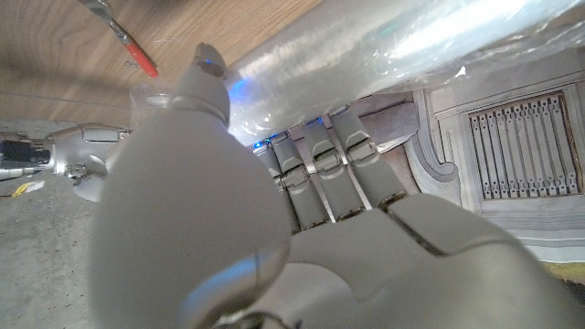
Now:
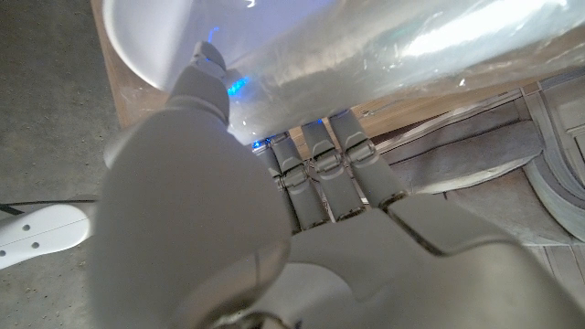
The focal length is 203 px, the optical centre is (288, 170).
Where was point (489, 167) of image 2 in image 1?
[380, 143]
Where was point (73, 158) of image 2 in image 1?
out of view
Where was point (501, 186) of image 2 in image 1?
[387, 160]
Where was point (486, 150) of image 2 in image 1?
[380, 127]
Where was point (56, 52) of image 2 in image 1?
out of view
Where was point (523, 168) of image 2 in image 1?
[403, 145]
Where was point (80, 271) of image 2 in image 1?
out of view
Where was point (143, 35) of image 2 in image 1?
out of view
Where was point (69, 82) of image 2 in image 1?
out of view
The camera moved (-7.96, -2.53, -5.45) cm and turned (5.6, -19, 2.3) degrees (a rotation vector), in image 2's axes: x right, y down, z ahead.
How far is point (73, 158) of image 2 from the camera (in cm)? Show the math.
Match in image 1: out of view, so can't triangulate
Estimated depth: about 64.1 cm
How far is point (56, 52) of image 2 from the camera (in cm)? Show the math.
Match in image 1: out of view, so can't triangulate
Estimated depth: about 65.2 cm
